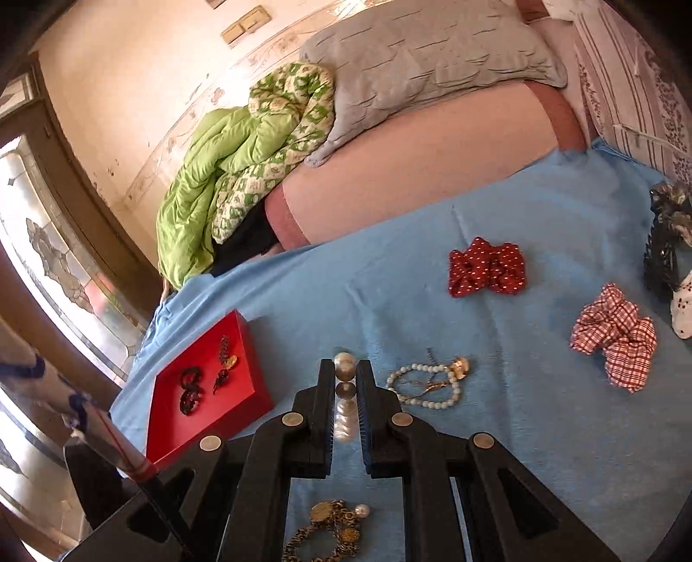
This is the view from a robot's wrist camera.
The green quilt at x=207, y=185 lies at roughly 662 millimeters from the camera.
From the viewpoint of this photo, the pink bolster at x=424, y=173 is 469 millimeters away.
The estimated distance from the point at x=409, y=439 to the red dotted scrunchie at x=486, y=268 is 223 millimeters.
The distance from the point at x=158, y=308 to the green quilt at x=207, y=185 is 473 millimeters.
